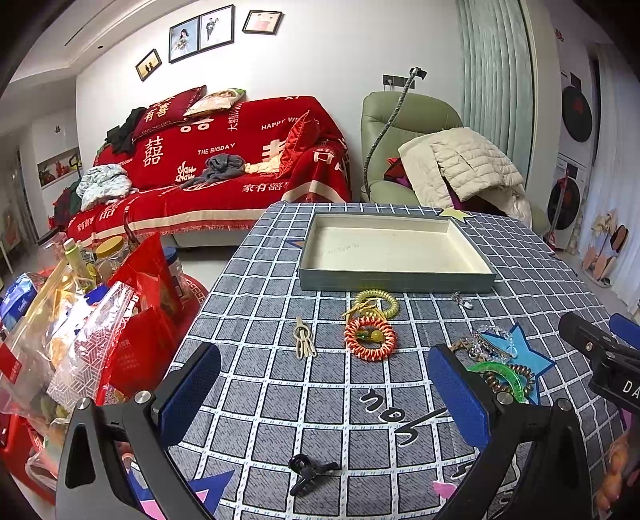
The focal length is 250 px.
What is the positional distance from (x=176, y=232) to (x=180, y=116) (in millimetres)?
996

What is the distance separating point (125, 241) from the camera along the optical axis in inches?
22.50

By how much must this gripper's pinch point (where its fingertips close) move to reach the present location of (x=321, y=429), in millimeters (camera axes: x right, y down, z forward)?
(-2, 98, 50)

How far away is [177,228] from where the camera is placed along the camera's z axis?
1.20m

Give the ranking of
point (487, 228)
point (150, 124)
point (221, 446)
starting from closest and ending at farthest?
point (221, 446) < point (487, 228) < point (150, 124)

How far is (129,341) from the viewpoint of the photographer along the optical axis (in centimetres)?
28.1

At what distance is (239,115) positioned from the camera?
1.43m

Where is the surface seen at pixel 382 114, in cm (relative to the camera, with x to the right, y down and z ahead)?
(34.2, -91.8, 117.8)

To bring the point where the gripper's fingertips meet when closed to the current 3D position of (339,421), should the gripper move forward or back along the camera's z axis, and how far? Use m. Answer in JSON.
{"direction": "forward", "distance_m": 0.056}

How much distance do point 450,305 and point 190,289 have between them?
26.14 inches

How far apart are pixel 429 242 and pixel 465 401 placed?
1.381ft

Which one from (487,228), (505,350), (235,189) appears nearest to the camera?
(505,350)

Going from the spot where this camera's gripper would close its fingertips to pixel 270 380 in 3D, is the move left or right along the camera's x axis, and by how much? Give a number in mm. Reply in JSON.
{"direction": "left", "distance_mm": 51}

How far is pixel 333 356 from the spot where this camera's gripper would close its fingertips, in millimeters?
128

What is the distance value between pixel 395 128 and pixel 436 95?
774mm

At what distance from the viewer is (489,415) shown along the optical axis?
55 mm

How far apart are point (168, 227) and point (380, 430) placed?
144.6 centimetres

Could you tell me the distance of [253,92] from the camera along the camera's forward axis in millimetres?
1523

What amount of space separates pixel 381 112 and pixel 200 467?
156.7 cm

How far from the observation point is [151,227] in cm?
120.1

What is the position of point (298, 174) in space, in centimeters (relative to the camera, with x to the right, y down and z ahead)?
(-11.0, -43.8, 102.3)

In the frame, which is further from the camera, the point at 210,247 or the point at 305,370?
the point at 210,247

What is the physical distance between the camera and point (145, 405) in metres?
0.06

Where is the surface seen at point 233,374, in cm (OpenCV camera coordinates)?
(-9.2, 10.3, 22.7)

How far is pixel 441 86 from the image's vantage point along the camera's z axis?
54.61 inches

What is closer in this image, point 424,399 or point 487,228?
point 424,399
